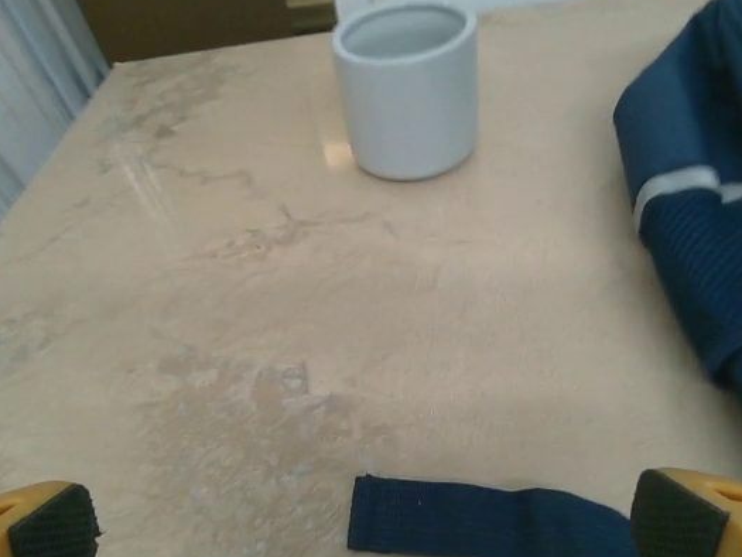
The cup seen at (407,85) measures 0.070 meters across.
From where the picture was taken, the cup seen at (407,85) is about 0.263 meters away.
